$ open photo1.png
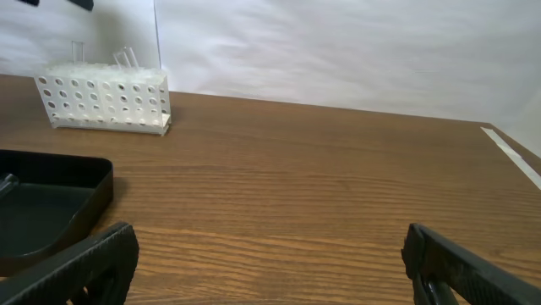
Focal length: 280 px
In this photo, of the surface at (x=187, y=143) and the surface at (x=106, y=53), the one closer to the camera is the surface at (x=187, y=143).
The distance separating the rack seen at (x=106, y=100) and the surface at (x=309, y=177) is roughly 33.4 centimeters.
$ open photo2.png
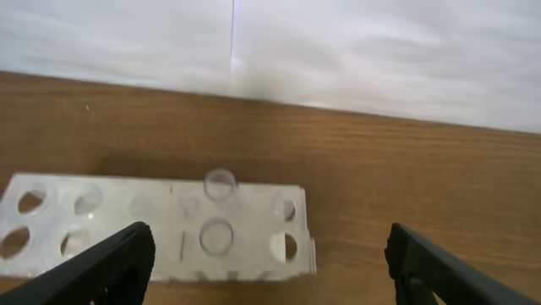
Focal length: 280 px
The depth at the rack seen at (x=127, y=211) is 16.2 centimeters.
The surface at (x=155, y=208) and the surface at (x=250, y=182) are 12.4 centimeters apart.
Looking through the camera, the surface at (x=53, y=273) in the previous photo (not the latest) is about 6.6 centimeters away.
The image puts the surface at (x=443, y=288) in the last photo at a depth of 6.6 centimeters.
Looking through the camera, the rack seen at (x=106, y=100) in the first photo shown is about 42.7 centimeters away.
